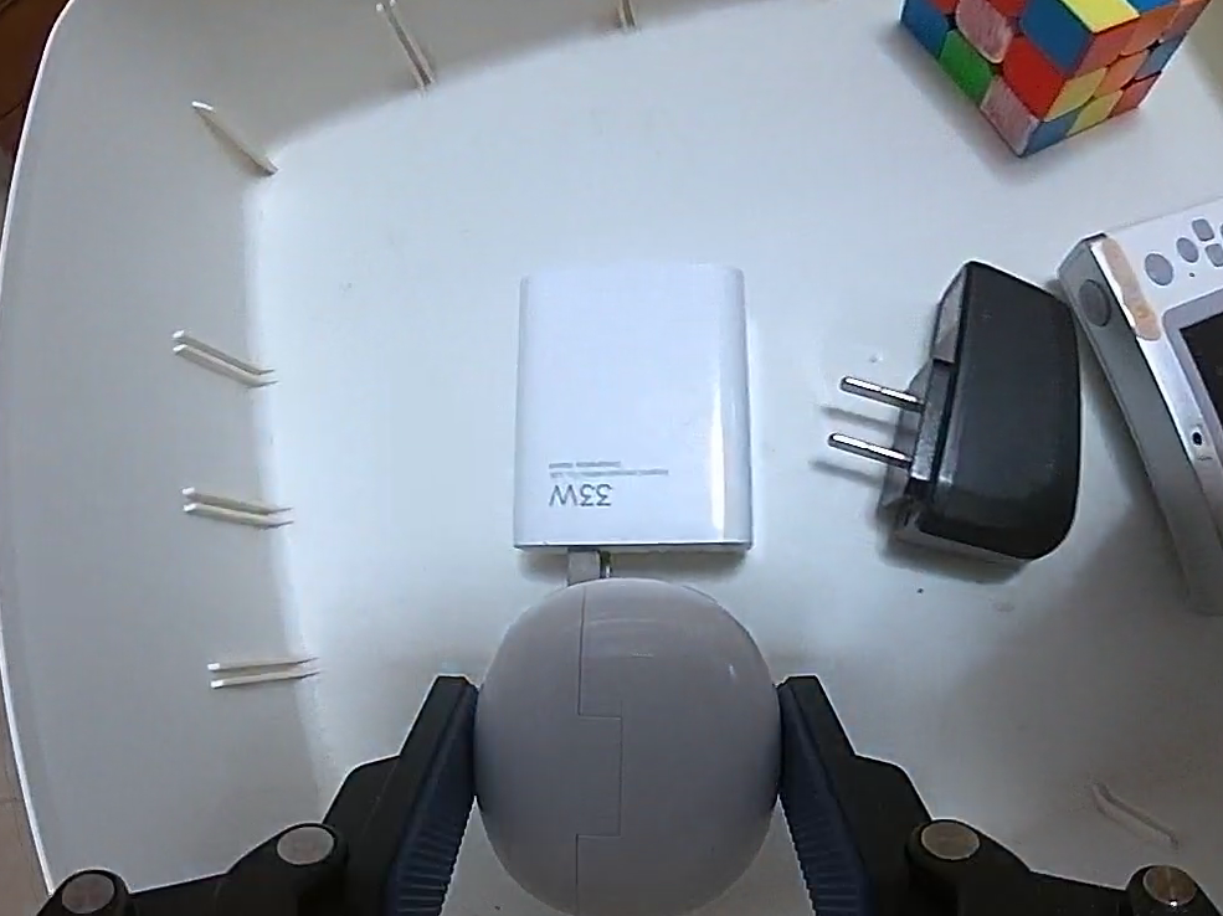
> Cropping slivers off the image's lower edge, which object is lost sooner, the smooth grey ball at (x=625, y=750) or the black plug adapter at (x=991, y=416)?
The smooth grey ball
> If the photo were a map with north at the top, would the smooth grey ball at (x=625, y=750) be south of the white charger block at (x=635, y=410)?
Yes
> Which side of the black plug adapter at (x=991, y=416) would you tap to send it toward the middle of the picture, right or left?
Right
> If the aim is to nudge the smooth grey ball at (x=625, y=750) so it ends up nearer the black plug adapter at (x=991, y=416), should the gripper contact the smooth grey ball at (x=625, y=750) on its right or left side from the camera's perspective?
Left
